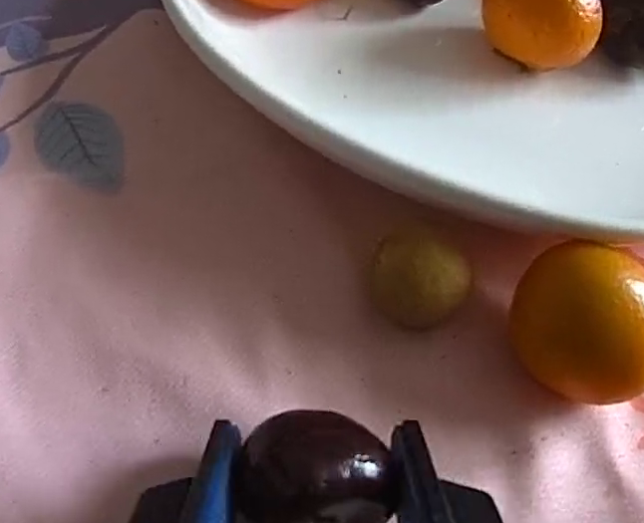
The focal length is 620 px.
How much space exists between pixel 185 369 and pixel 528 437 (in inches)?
3.20

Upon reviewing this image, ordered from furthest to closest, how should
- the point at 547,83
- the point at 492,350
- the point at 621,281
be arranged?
1. the point at 547,83
2. the point at 492,350
3. the point at 621,281

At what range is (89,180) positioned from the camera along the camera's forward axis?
6.44 inches

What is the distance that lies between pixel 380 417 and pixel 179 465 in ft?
0.149

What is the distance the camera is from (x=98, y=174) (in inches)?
6.49

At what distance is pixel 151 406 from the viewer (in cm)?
13.0

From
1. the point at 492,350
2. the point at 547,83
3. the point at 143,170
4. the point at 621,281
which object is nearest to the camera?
the point at 621,281

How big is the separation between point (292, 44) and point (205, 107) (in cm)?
3.6

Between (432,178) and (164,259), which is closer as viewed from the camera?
(432,178)

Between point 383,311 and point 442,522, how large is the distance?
0.204ft

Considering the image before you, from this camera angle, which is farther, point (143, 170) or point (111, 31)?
point (111, 31)

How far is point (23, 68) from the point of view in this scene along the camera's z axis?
0.620ft

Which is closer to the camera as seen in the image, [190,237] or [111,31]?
[190,237]

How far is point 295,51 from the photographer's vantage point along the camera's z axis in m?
0.190

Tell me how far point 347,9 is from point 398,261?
11.4cm

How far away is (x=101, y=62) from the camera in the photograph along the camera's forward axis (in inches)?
7.53

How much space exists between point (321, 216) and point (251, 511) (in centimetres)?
8.1

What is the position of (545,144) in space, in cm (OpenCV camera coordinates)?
(6.9, -3.6, 17.7)

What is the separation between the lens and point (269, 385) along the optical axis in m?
0.136

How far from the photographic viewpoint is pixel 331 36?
0.644 feet

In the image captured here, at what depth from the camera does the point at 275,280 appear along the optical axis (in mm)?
151

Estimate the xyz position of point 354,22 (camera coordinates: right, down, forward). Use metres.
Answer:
(0.011, -0.083, 0.202)

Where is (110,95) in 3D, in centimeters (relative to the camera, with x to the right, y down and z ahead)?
(-6.7, -5.4, 18.3)
